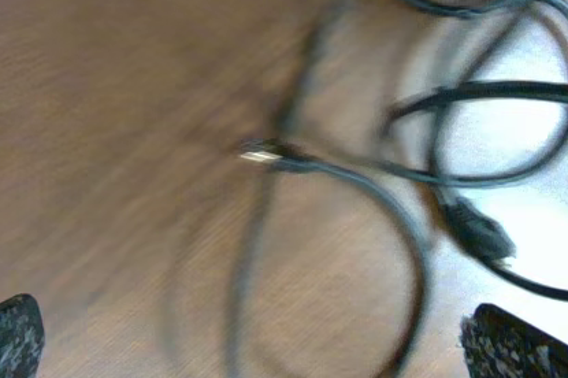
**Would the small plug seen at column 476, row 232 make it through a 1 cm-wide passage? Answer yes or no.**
No.

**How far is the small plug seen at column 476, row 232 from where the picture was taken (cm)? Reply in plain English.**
The small plug seen at column 476, row 232 appears at a camera distance of 25.6 cm.

